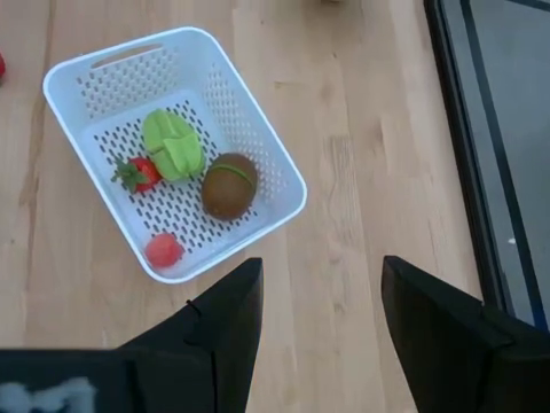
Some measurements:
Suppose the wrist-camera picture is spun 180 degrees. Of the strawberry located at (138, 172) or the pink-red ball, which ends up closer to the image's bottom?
The strawberry
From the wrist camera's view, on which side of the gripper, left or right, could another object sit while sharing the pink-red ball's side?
Left
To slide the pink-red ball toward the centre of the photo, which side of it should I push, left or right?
Left
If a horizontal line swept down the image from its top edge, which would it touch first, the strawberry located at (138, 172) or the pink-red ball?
The strawberry
